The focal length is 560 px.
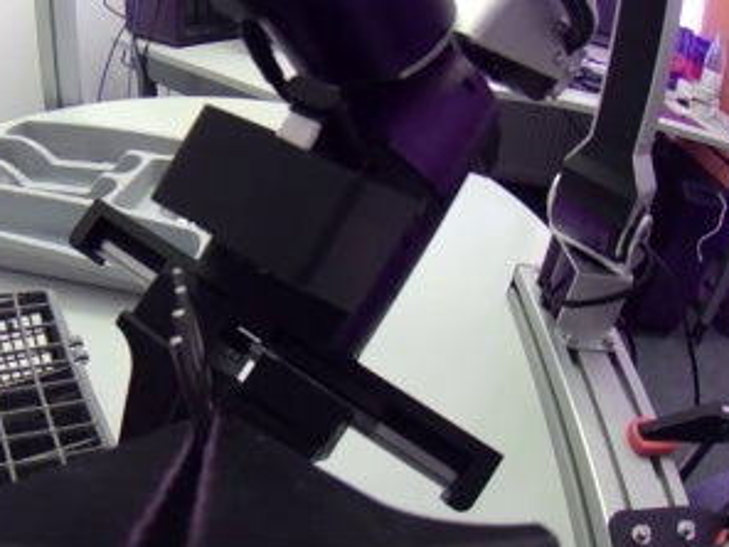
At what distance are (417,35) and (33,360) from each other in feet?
0.74

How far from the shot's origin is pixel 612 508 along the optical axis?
0.31m

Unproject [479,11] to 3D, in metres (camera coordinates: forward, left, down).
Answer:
(0.147, -0.037, -0.074)

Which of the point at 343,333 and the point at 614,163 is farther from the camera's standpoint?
the point at 614,163

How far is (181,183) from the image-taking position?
0.376 ft

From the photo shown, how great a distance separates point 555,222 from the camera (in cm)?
43.7

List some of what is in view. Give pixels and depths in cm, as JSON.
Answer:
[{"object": "organizer", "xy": [40, 173], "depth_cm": 61.2}]

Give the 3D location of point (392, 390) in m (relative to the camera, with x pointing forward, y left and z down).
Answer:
(0.159, -0.009, 0.033)

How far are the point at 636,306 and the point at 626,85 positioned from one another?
1591 mm

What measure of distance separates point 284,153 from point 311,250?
0.02m

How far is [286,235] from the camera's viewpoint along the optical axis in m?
0.11

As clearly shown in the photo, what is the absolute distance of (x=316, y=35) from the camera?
5.20 inches

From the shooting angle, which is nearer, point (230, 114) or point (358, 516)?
point (358, 516)

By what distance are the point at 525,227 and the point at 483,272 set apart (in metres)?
0.14

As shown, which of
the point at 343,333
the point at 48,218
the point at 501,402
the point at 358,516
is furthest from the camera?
the point at 48,218

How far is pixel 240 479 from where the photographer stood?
0.218ft

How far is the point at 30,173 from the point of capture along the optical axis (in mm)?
610

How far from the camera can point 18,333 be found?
24.6 centimetres
